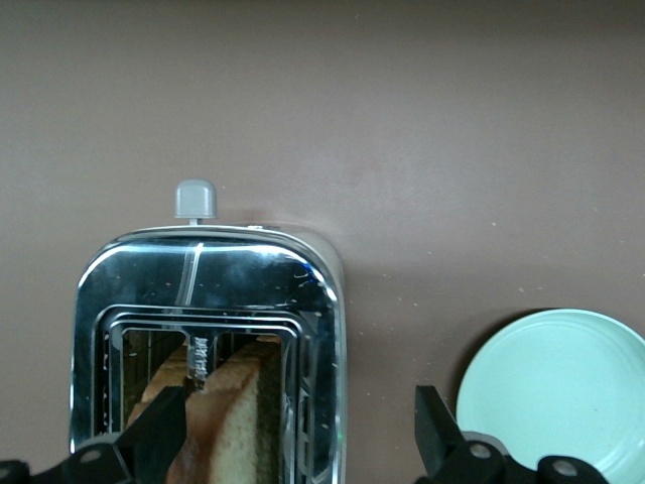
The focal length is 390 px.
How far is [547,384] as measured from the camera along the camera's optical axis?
38.5 cm

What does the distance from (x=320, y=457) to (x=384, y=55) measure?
354 millimetres

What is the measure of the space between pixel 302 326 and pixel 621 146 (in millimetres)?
372

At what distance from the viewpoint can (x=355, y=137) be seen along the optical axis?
389mm

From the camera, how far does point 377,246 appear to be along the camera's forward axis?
0.393 meters

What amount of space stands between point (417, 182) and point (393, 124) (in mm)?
62

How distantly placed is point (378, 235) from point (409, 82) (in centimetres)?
15.4

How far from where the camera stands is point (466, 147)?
1.263 ft

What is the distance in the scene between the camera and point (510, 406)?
1.270 ft

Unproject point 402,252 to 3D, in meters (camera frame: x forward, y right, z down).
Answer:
(0.392, 0.077, 0.006)

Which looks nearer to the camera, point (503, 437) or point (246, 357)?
point (246, 357)

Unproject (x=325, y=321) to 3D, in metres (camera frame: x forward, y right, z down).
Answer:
(0.212, 0.000, 0.041)

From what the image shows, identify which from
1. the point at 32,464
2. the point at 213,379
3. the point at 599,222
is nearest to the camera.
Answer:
the point at 213,379

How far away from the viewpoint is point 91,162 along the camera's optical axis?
400mm

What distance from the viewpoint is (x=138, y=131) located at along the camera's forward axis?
0.397 metres

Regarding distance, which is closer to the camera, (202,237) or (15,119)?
(202,237)

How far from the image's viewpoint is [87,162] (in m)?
0.401

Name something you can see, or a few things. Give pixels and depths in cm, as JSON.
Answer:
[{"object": "bread", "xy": [236, 413], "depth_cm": 19.5}, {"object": "toaster wall", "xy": [329, 333], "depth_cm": 21.3}]
